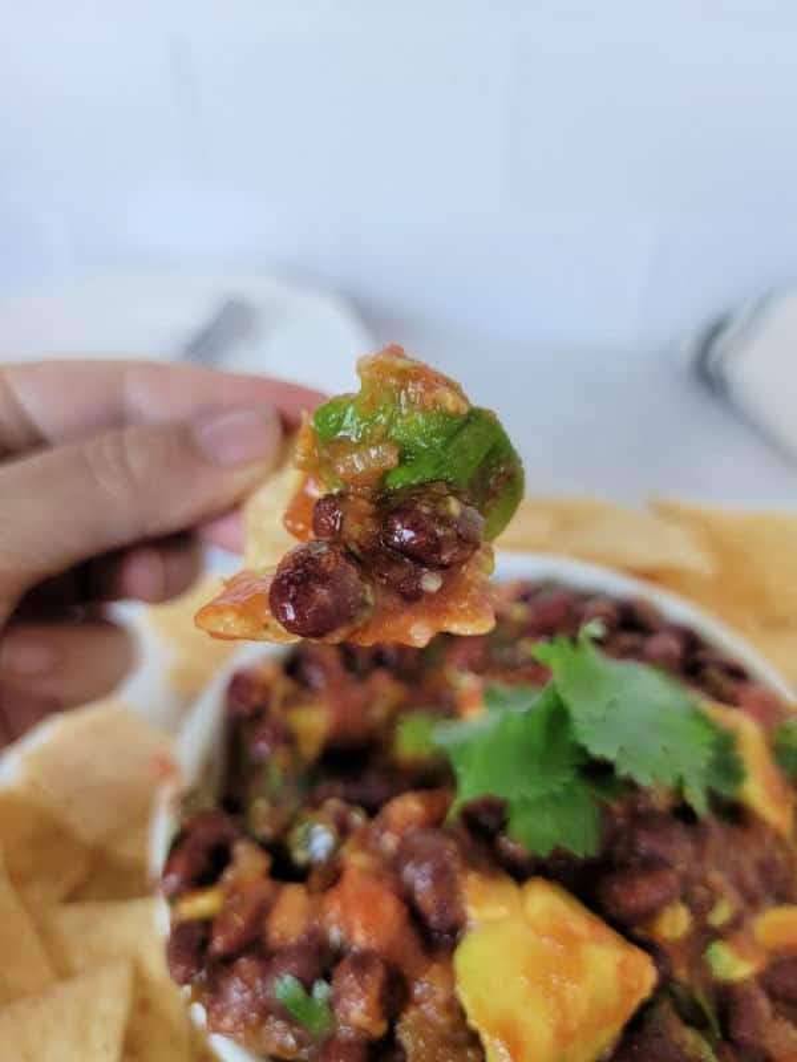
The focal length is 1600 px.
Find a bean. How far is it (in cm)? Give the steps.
Location: (433, 878)
Opposite edges: (417, 830), (449, 932)
Apparent size = √((449 − 417)² + (932 − 830)²) = 107 px
Physical size ≈ 1.6 cm
Distance = focal length × physical size ÷ apparent size = 1600 × 1.6 ÷ 107 = 23.9 cm
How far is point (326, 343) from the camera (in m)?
0.45
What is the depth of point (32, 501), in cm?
26.6
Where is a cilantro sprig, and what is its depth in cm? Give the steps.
Location: (586, 745)
Opposite edges: (450, 758), (732, 734)
Apparent size = √((732 − 450)² + (758 − 734)²) = 283 px
Physical size ≈ 4.4 cm
Distance = focal length × physical size ÷ apparent size = 1600 × 4.4 ÷ 283 = 24.9 cm
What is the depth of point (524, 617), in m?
0.31
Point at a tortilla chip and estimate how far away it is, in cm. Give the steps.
Location: (605, 535)
Opposite edges: (512, 519), (711, 554)
Apparent size = √((711 − 512)² + (554 − 519)²) = 202 px
Physical size ≈ 4.5 cm
Distance = focal length × physical size ÷ apparent size = 1600 × 4.5 ÷ 202 = 35.6 cm
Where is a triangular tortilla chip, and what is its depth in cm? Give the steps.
Location: (98, 769)
Opposite edges: (48, 806), (153, 728)
Apparent size = √((153 − 48)² + (806 − 728)²) = 131 px
Physical size ≈ 2.7 cm
Distance = focal length × physical size ÷ apparent size = 1600 × 2.7 ÷ 131 = 33.0 cm
